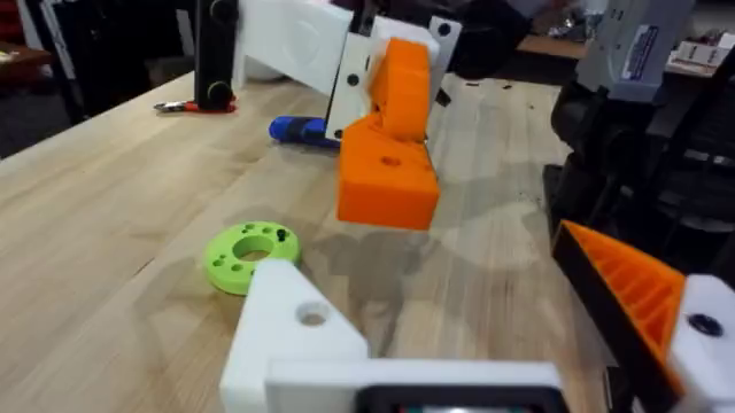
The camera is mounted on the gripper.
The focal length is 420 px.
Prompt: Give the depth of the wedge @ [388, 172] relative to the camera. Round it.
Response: roughly 0.16 m

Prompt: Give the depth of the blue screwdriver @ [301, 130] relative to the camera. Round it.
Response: roughly 0.60 m

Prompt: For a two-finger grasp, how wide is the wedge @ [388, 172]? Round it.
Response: roughly 0.04 m

